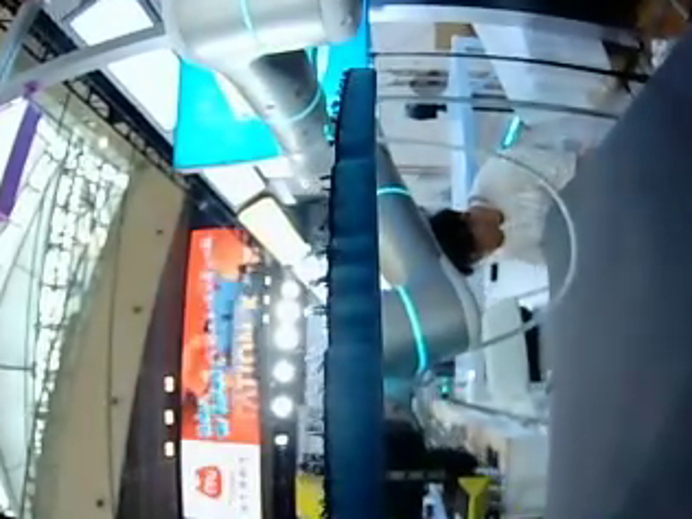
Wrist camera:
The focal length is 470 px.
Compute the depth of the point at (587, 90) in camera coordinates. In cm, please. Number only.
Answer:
182.8
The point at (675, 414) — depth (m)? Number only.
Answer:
0.424
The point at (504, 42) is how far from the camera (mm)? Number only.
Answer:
1906
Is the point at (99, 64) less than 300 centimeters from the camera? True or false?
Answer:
True.
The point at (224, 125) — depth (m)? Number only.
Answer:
1.422
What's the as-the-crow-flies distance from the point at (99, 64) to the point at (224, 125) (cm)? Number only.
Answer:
106.3
